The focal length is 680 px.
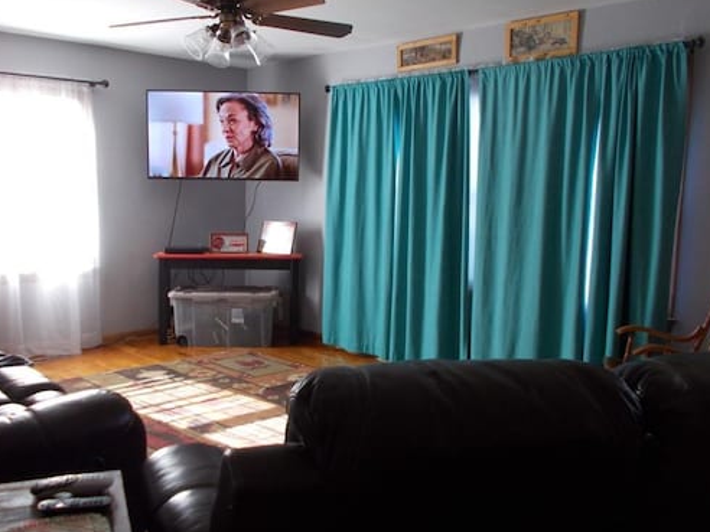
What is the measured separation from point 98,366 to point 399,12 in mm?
3150

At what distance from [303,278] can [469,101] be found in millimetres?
2145

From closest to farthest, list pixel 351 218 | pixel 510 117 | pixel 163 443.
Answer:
pixel 163 443, pixel 510 117, pixel 351 218

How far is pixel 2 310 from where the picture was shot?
15.7ft

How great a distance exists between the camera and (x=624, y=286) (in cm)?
385

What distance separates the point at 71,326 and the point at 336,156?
2.41m

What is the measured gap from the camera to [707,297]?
373 cm

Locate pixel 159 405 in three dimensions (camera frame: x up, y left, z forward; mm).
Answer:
(-822, 1149, 3965)

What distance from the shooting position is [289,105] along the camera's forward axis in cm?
535

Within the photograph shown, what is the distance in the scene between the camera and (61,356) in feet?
16.5

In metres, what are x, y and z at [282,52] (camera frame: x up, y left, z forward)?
(1.72, 0.59, 5.49)

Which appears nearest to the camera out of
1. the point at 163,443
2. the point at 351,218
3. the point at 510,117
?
the point at 163,443

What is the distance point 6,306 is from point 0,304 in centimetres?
4

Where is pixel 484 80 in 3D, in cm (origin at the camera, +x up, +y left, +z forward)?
(119, -82, 445)

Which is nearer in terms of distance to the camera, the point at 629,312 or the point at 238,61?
the point at 629,312

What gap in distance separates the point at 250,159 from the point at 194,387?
1923 mm

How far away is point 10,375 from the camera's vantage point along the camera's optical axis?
9.48ft

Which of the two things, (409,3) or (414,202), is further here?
(414,202)

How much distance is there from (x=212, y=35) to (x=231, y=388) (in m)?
2.22

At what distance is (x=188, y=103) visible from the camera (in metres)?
5.28

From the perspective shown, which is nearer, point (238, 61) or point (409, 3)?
point (409, 3)

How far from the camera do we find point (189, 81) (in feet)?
19.2

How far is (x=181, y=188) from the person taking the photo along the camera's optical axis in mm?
5879
